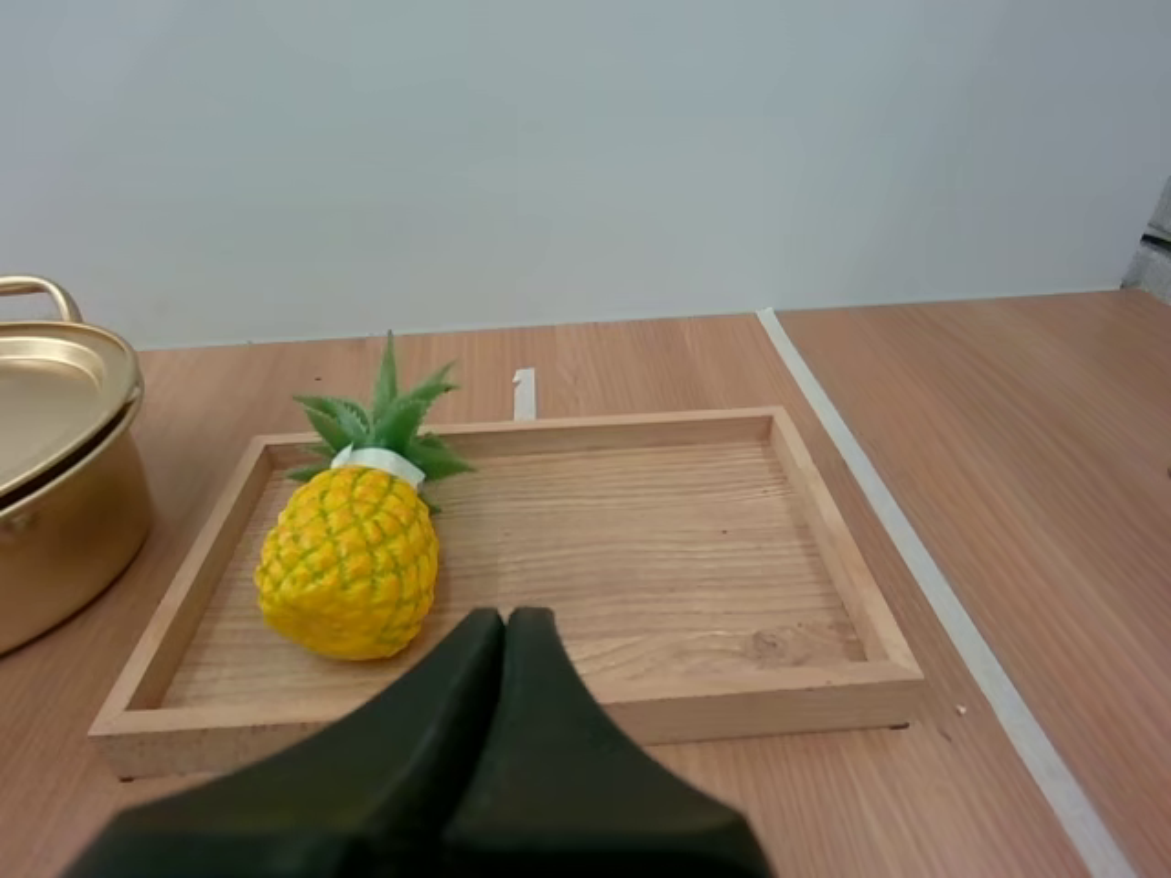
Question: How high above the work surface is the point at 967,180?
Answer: 8.2 cm

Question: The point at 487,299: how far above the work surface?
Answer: 2.1 cm

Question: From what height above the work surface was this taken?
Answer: 21.7 cm

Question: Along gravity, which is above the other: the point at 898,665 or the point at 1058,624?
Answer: the point at 898,665

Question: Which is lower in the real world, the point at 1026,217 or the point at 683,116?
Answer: the point at 1026,217

